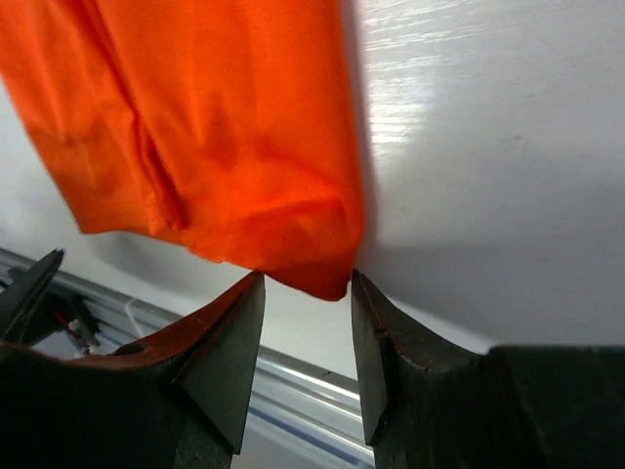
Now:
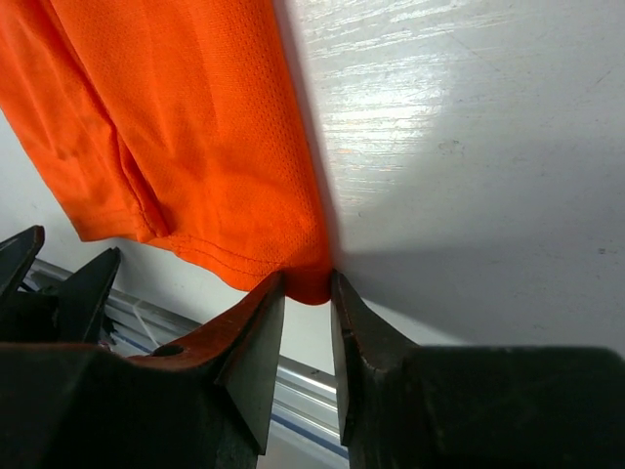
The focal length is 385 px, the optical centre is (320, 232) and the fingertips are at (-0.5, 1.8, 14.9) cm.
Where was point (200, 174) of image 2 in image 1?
[229, 164]
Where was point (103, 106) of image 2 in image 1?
[127, 92]
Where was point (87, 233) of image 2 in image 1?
[87, 225]
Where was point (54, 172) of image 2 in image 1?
[57, 159]
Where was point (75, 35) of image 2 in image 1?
[110, 14]
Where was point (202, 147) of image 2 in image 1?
[236, 135]
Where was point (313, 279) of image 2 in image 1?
[341, 275]
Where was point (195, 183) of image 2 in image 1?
[222, 173]
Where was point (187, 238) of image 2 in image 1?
[204, 233]
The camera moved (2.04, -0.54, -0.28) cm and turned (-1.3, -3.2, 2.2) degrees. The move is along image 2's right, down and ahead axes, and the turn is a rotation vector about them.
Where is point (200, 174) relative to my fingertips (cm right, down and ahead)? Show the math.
In image 1: (229, 164)
Lens distortion: small
With the camera's turn undone = (229, 164) rotated by (1.3, 3.2, -2.2) degrees = (248, 159)
Disparity in x = 248 - 200 = 48 px
Pixels from centre = 248 - 320 = -72 px
Depth = (focal length * move right - pixels from centre * move ahead) / disparity = (385 * 2.04 - (-72) * (-0.28)) / 48 = (785.4 - 20.16) / 48 = 765.24 / 48 = 15.9 cm
Right of the camera = (x - centre x) * depth / focal length = (200 - 320) * 15.9 / 385 = -5.0 cm
Down from the camera = (y - centre y) * depth / focal length = (174 - 232) * 15.9 / 385 = -2.4 cm
From the fingertips = (right, down, depth) - fingertips = (-5.0, -2.4, 15.9) - (-0.5, 1.8, 14.9) = (-4.5, -4.2, 1.0) cm
Between the fingers? no
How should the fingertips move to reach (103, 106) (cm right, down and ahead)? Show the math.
In image 1: (127, 92)
Lens distortion: small
With the camera's turn undone = (127, 92) rotated by (1.3, 3.2, -2.2) degrees = (147, 93)
Disparity in x = 147 - 103 = 44 px
Pixels from centre = 147 - 320 = -173 px
Depth = (focal length * move right - pixels from centre * move ahead) / disparity = (385 * 2.04 - (-173) * (-0.28)) / 44 = (785.4 - 48.44) / 44 = 736.96 / 44 = 16.7 cm
Right of the camera = (x - centre x) * depth / focal length = (103 - 320) * 16.7 / 385 = -9.4 cm
Down from the camera = (y - centre y) * depth / focal length = (106 - 232) * 16.7 / 385 = -5.5 cm
From the fingertips = (right, down, depth) - fingertips = (-9.4, -5.5, 16.7) - (-0.5, 1.8, 14.9) = (-8.9, -7.3, 1.8) cm
Between the fingers? no
